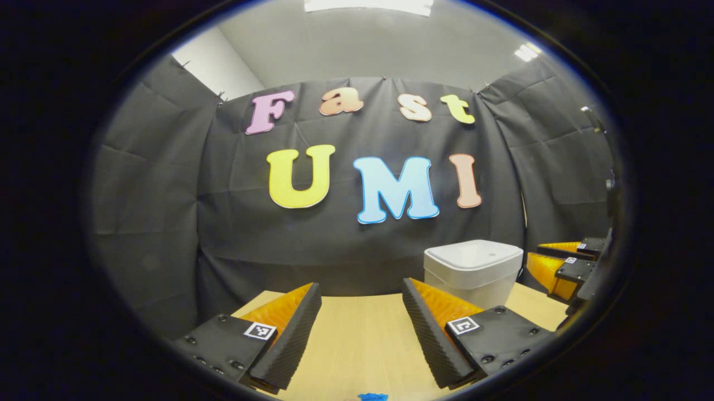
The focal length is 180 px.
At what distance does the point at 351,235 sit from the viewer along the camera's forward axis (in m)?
0.754

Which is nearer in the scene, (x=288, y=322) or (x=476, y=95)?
(x=288, y=322)

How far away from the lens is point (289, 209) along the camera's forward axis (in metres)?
0.771

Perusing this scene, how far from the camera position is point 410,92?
87.5 cm

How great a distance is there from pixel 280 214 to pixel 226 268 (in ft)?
1.682

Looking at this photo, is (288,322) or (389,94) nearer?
(288,322)

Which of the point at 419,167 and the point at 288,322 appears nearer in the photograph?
the point at 288,322

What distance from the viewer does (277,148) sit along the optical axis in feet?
2.657

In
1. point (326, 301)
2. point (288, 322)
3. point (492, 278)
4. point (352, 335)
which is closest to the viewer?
point (288, 322)

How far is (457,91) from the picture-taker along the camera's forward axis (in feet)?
2.923

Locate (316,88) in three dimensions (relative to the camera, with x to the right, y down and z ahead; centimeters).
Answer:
(-23.7, -83.4, 87.4)

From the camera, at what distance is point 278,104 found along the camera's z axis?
2.792 ft

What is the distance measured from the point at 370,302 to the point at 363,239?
31.7 cm

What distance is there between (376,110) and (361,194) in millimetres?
546

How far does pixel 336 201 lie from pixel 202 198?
824 millimetres

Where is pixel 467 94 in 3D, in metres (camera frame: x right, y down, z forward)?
(0.870, -0.966, 0.897)

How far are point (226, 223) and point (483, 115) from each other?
182.2cm

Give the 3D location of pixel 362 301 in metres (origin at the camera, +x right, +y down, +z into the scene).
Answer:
(0.039, 0.472, 0.669)

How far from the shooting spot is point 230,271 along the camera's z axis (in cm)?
74.8

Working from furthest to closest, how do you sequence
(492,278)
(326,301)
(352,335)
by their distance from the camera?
(326,301), (352,335), (492,278)

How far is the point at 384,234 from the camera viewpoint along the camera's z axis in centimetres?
75.1

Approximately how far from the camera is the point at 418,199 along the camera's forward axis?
77.4 centimetres

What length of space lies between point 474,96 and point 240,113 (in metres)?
1.719
